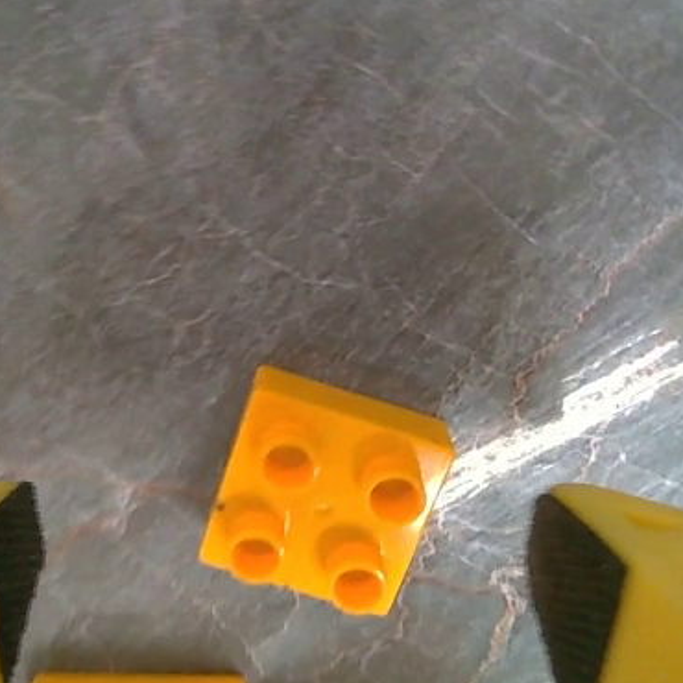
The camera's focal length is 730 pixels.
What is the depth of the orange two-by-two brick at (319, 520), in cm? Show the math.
Physical span ≈ 3.3 cm
Edge pixels: (297, 592), (360, 395)
Span in the image = √((360 − 297)² + (592 − 395)²) = 207 px
Depth = focal length × physical span ÷ span in the image = 730 × 3.3 ÷ 207 = 11.6 cm
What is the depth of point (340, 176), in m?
0.11
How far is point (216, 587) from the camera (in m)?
0.12
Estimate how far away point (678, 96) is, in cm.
10.1
